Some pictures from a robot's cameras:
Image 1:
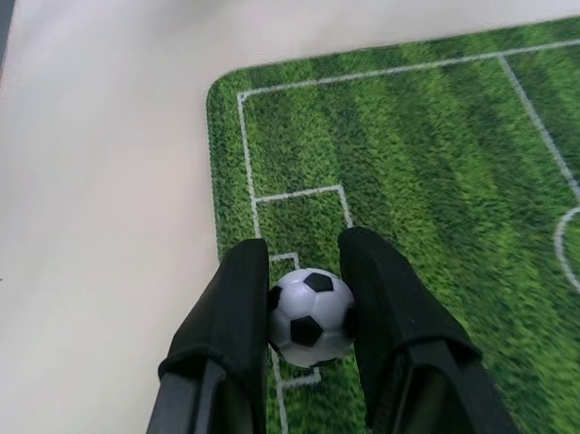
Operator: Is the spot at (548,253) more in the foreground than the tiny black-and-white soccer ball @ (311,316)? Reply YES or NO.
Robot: NO
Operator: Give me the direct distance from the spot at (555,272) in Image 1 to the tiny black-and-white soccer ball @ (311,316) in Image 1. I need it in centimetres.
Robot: Just about 8.3 centimeters.
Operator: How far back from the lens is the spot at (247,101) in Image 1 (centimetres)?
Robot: It's 14.7 centimeters away.
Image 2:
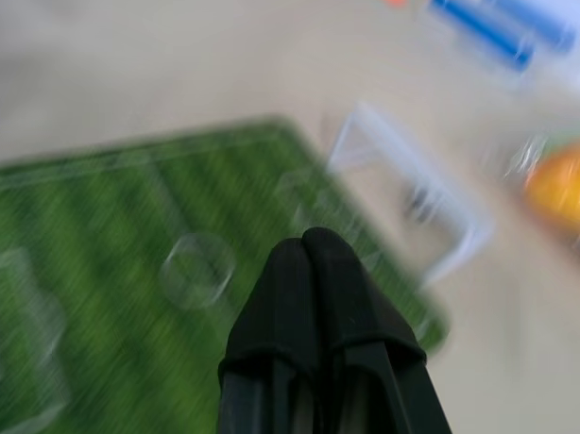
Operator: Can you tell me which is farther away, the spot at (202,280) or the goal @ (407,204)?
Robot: The farther one is the goal @ (407,204).
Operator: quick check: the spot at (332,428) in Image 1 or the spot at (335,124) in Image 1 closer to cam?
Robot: The spot at (332,428) in Image 1, it seems.
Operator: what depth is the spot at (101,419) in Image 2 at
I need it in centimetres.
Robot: 14.9 centimeters, roughly.
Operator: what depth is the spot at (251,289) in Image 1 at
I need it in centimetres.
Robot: The depth is 7.3 centimeters.
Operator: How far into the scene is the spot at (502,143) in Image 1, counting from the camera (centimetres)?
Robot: The depth is 13.2 centimeters.
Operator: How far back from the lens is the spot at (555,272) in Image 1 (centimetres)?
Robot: Roughly 11.2 centimeters from the viewpoint.
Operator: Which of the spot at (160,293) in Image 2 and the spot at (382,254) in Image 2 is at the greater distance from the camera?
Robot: The spot at (382,254) in Image 2, I'd say.
